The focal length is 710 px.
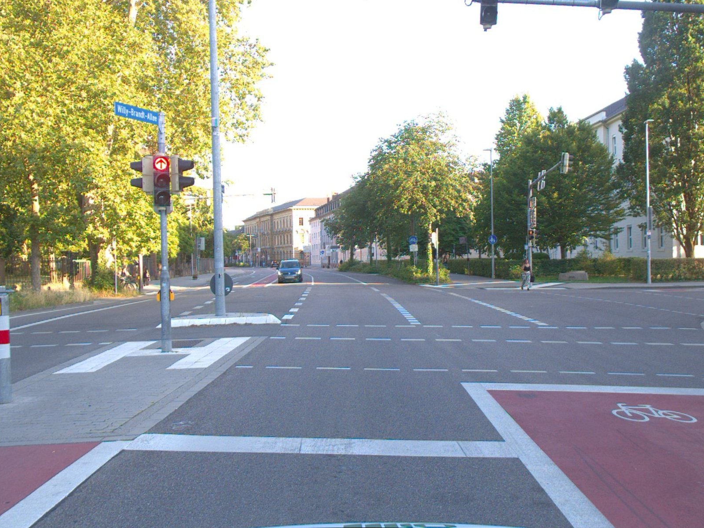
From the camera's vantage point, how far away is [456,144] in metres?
44.6

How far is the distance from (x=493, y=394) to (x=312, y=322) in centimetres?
993

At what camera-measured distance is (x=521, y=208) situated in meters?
47.8

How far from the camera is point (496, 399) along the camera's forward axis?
7918 mm

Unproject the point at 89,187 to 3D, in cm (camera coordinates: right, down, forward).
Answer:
(-1248, -348, 3393)

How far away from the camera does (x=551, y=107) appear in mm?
50056

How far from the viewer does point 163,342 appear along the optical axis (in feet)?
46.2

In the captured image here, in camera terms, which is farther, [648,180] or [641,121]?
[641,121]

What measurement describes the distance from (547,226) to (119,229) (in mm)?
27322

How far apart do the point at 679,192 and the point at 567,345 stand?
31790 mm

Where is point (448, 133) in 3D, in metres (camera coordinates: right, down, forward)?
(6.26, -8.06, 45.86)

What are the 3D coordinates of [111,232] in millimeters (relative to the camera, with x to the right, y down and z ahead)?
(-13419, -1668, 39790)

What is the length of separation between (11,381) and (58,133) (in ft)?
78.0

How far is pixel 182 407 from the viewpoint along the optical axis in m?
7.33

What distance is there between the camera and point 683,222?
42.3 metres

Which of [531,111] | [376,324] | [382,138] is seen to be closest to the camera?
[376,324]

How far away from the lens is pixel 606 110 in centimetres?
6624

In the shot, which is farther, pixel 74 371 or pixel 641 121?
pixel 641 121

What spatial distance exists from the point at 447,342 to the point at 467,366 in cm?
308

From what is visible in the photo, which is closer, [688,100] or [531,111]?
[688,100]

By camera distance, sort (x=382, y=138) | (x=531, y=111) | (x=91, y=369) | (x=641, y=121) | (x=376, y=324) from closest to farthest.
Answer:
(x=91, y=369) < (x=376, y=324) < (x=641, y=121) < (x=382, y=138) < (x=531, y=111)

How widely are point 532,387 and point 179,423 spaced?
4.33 m

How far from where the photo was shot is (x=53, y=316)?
23001 millimetres
